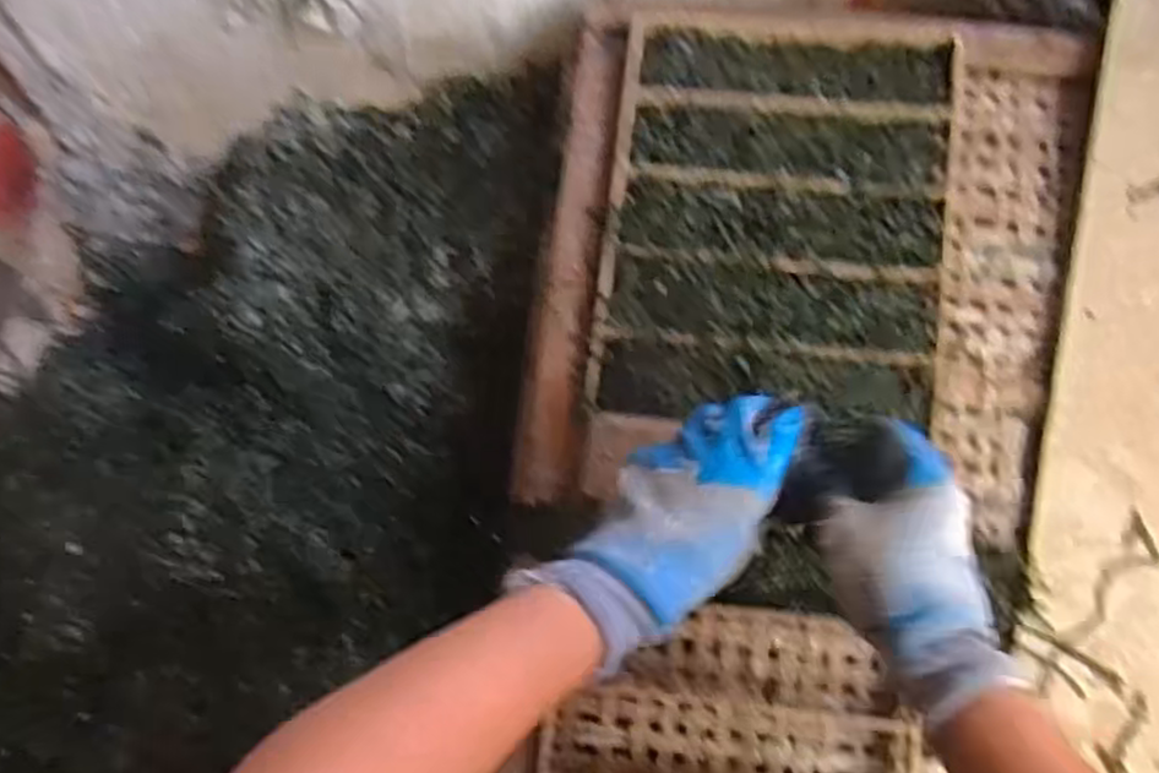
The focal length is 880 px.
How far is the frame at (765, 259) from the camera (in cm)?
59.8
